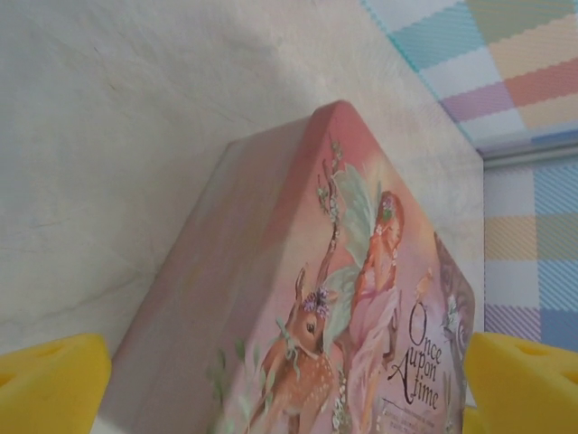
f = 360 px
From the lens, the point at (173, 105) is about 8 in away.
Measured from the camera, the point at (159, 298) is 7 in away.
From the lens, the point at (496, 146) is about 28 in away.
The camera sees the point at (174, 224) at a depth of 8 in.
